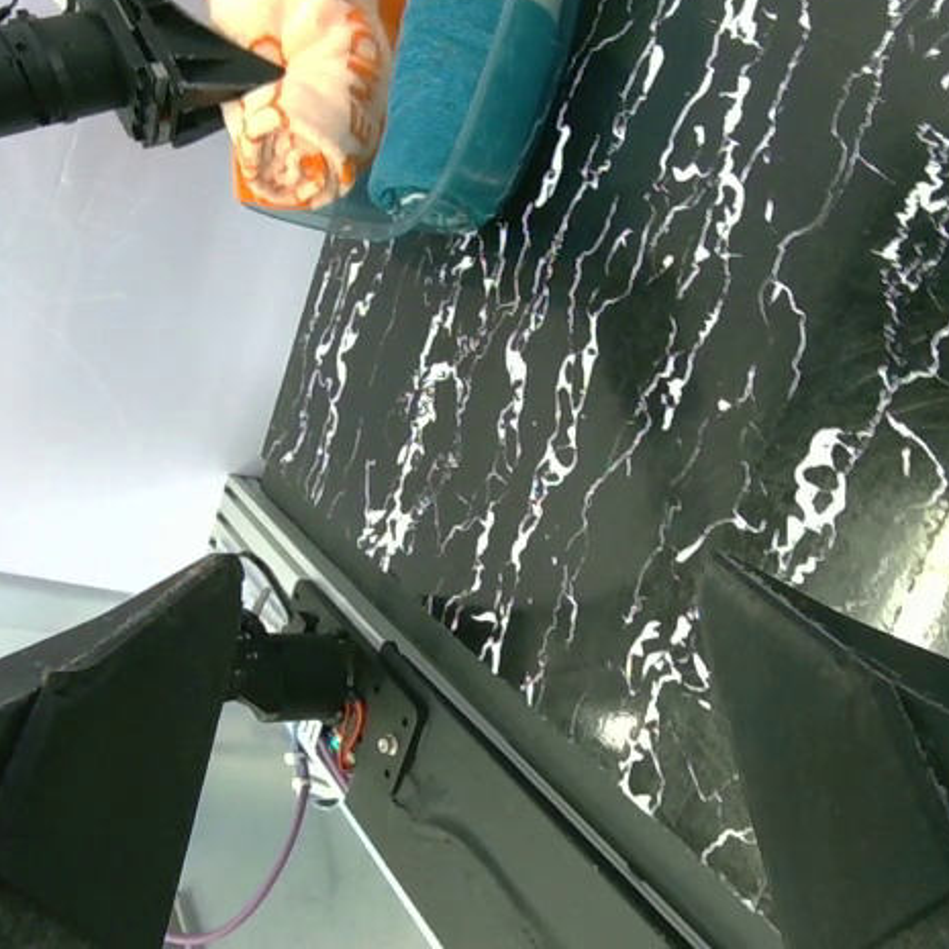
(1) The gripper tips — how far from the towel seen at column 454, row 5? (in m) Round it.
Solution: It measures 0.44 m.
